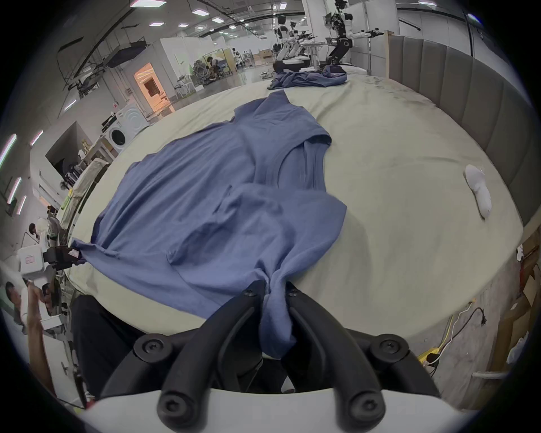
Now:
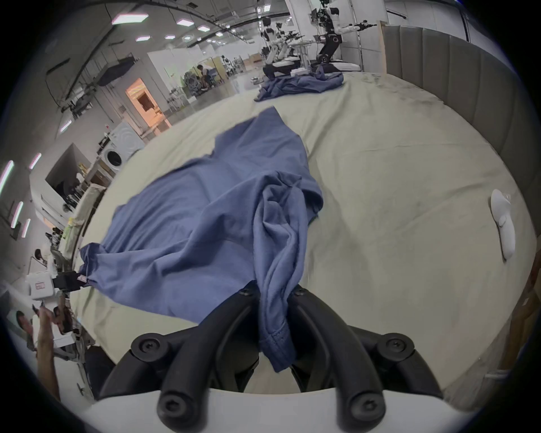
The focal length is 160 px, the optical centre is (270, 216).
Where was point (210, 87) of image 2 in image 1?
[218, 78]
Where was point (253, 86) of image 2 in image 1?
[261, 80]
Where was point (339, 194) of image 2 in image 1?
[332, 148]
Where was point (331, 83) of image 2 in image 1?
[335, 80]
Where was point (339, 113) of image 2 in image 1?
[338, 102]
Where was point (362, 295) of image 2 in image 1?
[351, 208]
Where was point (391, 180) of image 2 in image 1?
[373, 144]
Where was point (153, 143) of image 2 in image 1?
[163, 121]
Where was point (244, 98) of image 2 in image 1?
[257, 86]
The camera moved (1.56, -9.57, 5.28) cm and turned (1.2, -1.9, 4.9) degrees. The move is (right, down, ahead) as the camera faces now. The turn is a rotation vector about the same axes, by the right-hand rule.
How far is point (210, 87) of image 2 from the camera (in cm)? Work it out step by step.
In image 1: (218, 78)
Lens distortion: too large to triangulate
Estimated depth: about 464.7 cm
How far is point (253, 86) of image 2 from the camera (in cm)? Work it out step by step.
In image 1: (261, 80)
Lens distortion: too large to triangulate
Estimated depth: about 273.6 cm
